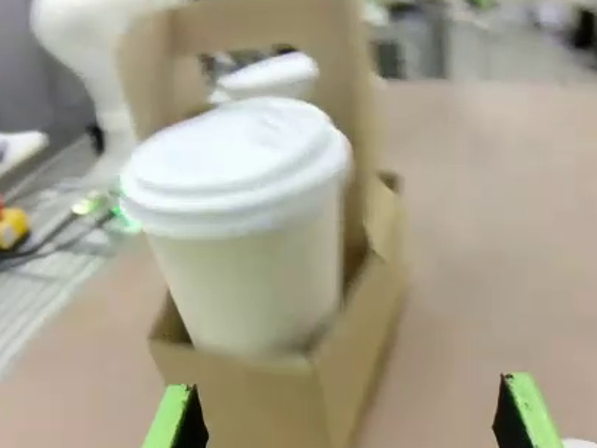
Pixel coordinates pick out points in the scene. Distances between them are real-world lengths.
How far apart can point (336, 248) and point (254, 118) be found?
62 mm

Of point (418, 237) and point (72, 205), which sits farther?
point (72, 205)

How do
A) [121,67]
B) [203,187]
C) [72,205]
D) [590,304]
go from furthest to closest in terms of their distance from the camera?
[72,205] > [590,304] > [121,67] > [203,187]

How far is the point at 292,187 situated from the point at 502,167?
1.351 feet

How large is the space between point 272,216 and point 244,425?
122mm

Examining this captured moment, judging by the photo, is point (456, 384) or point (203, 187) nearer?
point (203, 187)

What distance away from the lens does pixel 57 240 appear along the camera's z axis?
0.82 metres

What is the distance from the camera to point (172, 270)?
7.85 inches

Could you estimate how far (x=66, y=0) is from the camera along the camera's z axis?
0.58 metres

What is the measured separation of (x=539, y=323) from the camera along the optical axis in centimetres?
31.9

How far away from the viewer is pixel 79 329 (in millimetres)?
386

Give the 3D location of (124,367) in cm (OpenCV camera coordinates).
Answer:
(-12.0, 9.7, 34.3)

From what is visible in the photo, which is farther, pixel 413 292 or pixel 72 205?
pixel 72 205

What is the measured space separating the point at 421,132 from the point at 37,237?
0.66 meters

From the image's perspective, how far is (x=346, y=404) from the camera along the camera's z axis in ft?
0.81

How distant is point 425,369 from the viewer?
30.3 cm

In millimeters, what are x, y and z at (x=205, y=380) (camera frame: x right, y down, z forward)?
(-43, 70, 231)

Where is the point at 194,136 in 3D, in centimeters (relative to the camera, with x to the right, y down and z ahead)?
(-3.9, -3.3, 19.7)

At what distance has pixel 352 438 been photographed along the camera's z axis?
0.27 meters

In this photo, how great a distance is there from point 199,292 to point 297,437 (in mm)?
89

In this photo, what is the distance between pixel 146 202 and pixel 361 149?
0.346 feet

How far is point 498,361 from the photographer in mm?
298

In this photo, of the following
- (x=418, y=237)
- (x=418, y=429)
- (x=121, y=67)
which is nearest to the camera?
(x=121, y=67)
